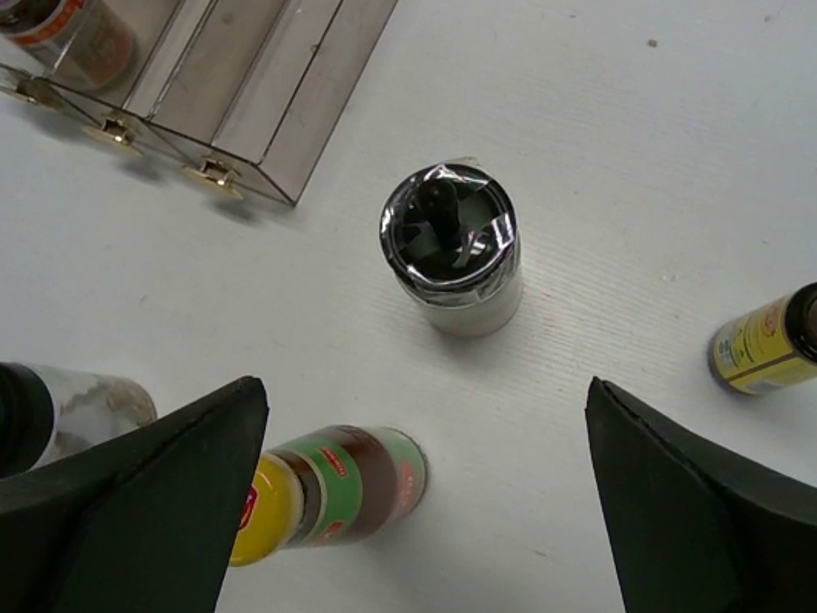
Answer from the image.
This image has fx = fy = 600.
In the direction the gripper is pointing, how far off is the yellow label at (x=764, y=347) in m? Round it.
0.08

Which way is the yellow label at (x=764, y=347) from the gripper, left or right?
right

